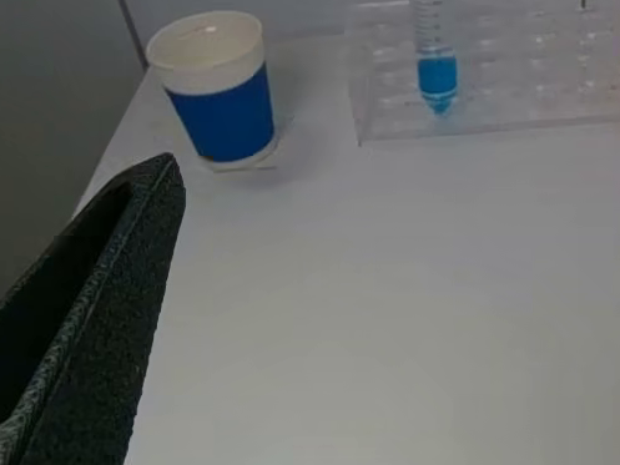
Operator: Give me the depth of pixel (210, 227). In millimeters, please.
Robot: 565 mm
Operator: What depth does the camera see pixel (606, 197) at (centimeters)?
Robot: 50.2 cm
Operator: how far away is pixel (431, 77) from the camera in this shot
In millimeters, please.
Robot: 574 mm
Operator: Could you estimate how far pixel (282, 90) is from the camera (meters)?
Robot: 0.682 m
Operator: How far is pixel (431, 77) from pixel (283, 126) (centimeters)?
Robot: 12.9 cm
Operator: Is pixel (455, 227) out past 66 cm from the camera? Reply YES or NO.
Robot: NO
